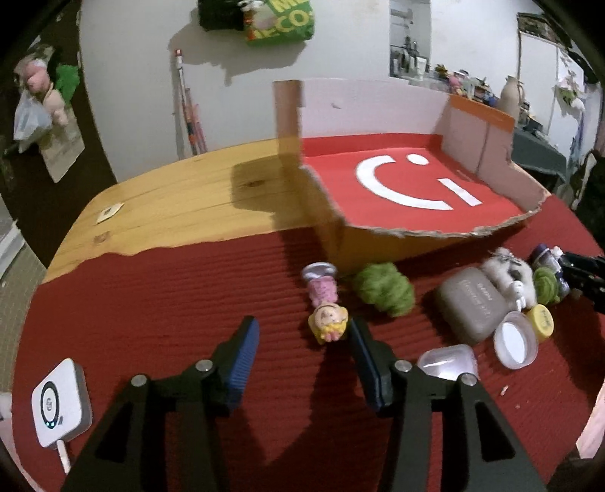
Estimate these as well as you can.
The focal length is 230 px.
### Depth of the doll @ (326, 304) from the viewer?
Looking through the camera, the doll @ (326, 304) is about 124 millimetres away.

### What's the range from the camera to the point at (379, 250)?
The estimated depth of the point at (379, 250) from the camera is 131 millimetres.

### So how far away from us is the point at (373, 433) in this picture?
In camera coordinates, the point at (373, 433) has a depth of 90 millimetres.

